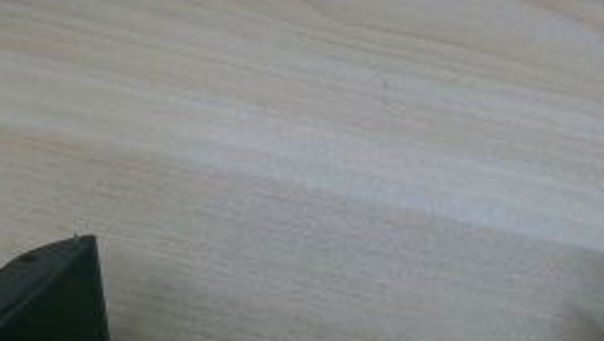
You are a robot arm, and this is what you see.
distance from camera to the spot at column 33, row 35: 14.5cm
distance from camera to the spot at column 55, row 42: 14.4cm
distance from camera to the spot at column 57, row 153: 12.5cm
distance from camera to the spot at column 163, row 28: 14.5cm
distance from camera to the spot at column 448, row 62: 13.5cm
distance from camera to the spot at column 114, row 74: 13.7cm
